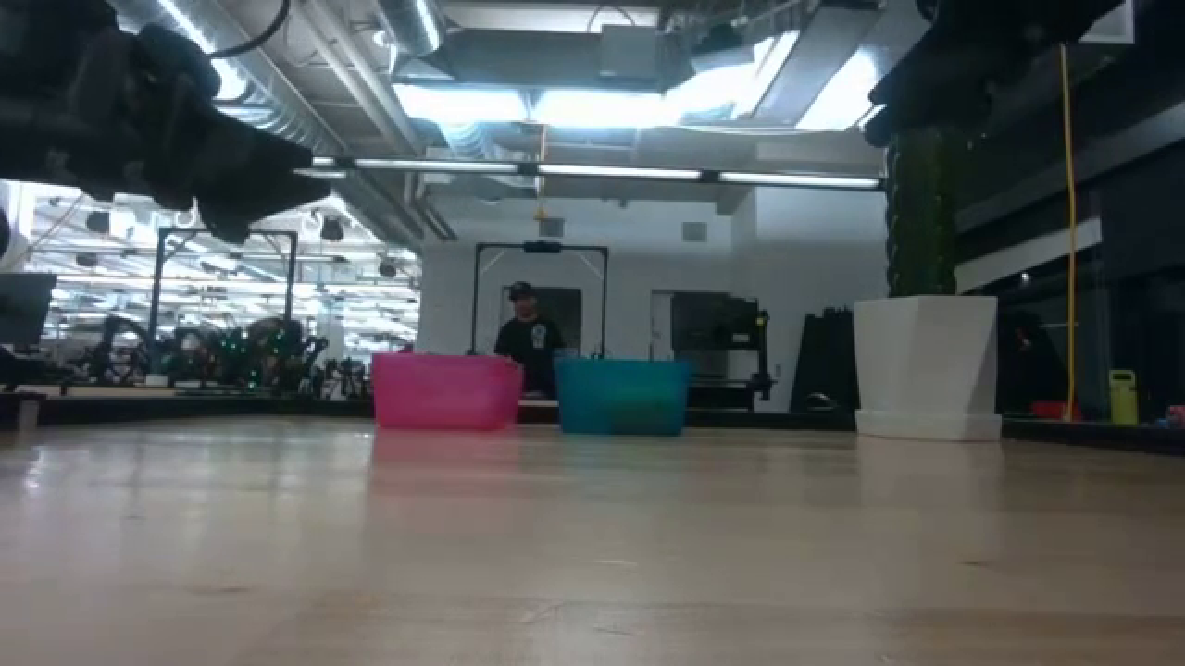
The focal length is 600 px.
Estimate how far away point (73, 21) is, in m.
0.39
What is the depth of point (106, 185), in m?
0.39
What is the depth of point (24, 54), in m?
0.37
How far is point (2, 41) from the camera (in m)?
0.36
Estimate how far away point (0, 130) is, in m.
0.36
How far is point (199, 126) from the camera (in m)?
0.37
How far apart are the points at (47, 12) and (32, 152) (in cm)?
9.2
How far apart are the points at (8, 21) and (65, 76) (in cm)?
3.9
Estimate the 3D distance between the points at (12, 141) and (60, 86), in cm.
5.6
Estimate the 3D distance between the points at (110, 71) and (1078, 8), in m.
0.58
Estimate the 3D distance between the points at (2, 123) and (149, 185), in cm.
8.3
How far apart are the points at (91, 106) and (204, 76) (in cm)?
13.2
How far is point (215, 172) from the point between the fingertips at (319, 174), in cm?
6.4
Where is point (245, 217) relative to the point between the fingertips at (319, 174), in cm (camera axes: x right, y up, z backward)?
-6.0, -2.6, -1.7
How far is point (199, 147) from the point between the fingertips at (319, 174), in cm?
7.0
